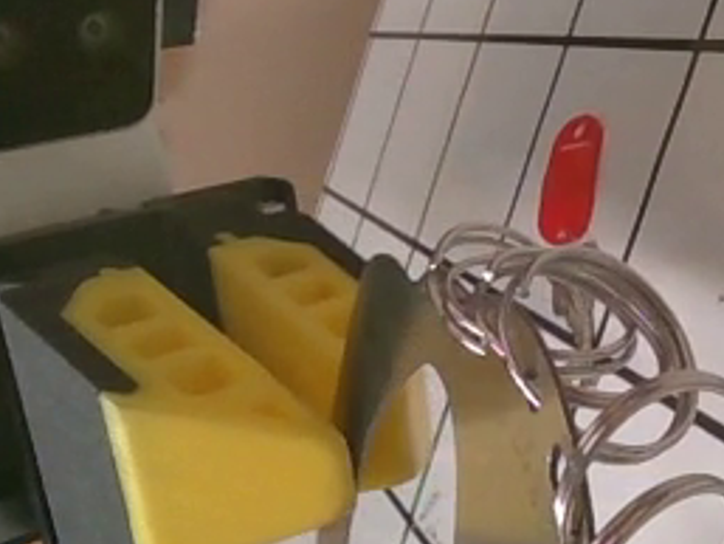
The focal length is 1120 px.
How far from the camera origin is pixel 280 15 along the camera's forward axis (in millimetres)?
777

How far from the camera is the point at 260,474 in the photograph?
181 mm

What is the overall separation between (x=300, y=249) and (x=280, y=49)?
0.567 meters

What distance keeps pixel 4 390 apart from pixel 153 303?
0.041 m

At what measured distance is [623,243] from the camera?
1.130ft

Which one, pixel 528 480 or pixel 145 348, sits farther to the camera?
pixel 145 348

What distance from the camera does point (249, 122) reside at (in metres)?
0.787

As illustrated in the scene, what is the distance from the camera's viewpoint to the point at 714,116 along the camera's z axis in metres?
0.315

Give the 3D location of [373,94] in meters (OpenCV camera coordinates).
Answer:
(0.009, -0.103, 0.675)

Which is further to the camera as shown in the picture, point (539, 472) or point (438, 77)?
point (438, 77)

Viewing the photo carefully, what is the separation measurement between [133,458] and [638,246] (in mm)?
199

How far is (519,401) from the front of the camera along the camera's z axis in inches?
5.35

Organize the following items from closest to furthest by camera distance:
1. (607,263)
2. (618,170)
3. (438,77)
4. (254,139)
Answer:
(607,263)
(618,170)
(438,77)
(254,139)

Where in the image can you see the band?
(505, 525)

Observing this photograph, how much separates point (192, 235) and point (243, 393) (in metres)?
0.058

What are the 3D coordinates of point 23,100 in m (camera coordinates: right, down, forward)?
(-0.061, -0.031, 0.224)

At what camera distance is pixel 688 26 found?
342 millimetres

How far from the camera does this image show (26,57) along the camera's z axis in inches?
8.67
